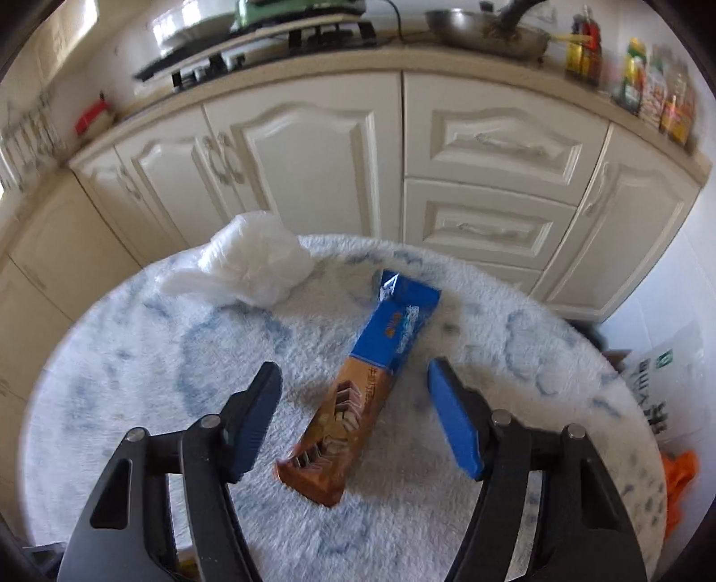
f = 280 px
1. depth of the long blue-and-brown biscuit wrapper at [362, 390]
Use cm.
11 cm
2. For this image, is the camera closer to the table at [515, 340] or not, when compared with the point at [436, 206]? Reply YES or NO.
YES
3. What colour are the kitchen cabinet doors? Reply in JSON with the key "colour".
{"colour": "cream"}
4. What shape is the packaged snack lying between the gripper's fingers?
Long and narrow, like a bar
5. Camera distance of the crumpled white plastic bag at [250, 263] (cm)?
12 cm
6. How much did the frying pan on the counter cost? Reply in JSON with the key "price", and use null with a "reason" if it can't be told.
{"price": null, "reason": "The photo doesn't show what the frying pan cost."}
